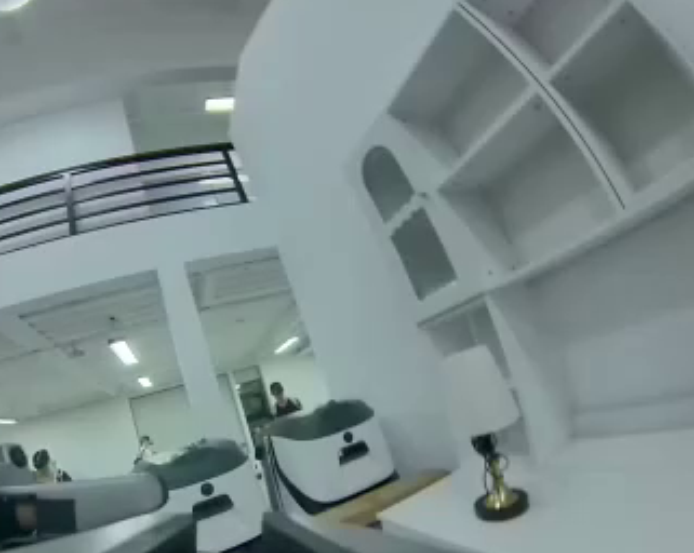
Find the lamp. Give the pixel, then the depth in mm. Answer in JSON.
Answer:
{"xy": [483, 428], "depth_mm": 671}

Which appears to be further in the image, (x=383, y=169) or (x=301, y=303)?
(x=301, y=303)

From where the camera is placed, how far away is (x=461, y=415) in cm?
71.3

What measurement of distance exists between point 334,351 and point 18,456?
203.6 centimetres

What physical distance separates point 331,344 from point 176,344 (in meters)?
1.054

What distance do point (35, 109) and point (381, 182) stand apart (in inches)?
156.74

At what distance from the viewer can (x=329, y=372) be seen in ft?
7.274

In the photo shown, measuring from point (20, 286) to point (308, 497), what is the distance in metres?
2.389

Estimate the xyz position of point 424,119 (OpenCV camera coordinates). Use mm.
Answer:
(291, -544, 1198)

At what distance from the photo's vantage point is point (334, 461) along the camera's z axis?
4.365 feet

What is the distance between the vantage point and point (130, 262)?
79.62 inches

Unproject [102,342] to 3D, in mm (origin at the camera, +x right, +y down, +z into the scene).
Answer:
(-2800, 687, 3022)

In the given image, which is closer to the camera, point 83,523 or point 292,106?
point 83,523

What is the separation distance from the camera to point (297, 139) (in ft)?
6.757

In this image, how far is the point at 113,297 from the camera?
2463 millimetres

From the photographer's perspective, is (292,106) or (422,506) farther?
(292,106)

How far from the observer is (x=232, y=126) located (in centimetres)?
294.6

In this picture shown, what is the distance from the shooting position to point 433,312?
1080 millimetres
